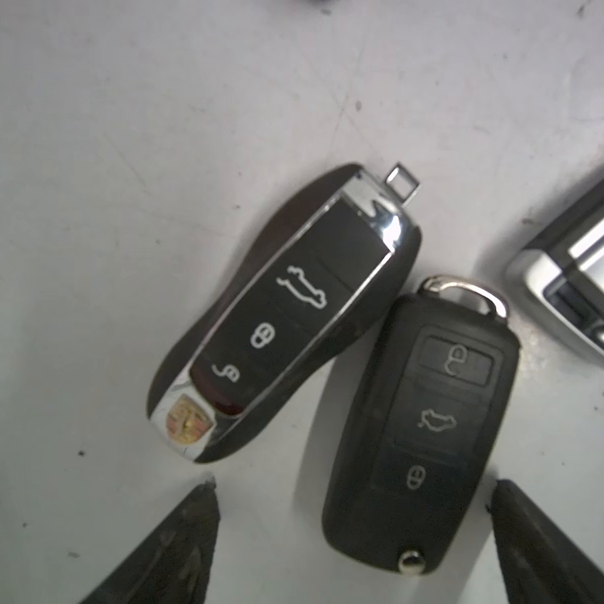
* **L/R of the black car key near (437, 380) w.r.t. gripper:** Right.
